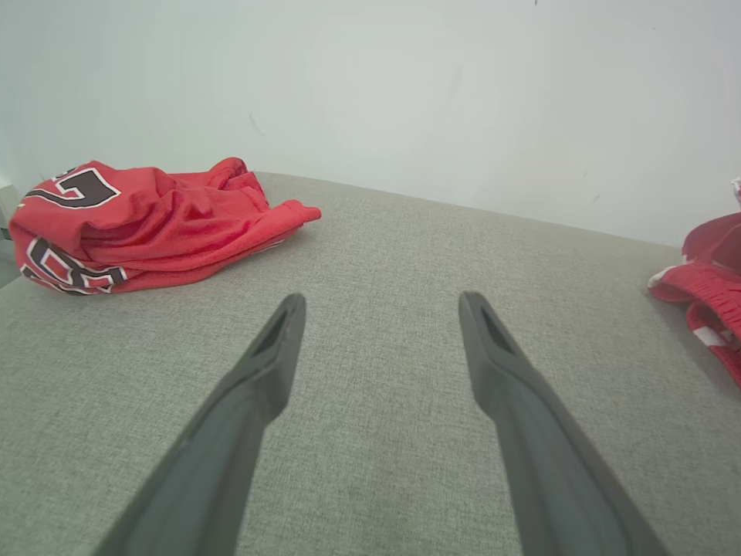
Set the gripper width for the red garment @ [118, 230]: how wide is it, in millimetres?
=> About 84 millimetres.
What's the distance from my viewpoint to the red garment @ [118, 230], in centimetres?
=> About 24.1 centimetres.
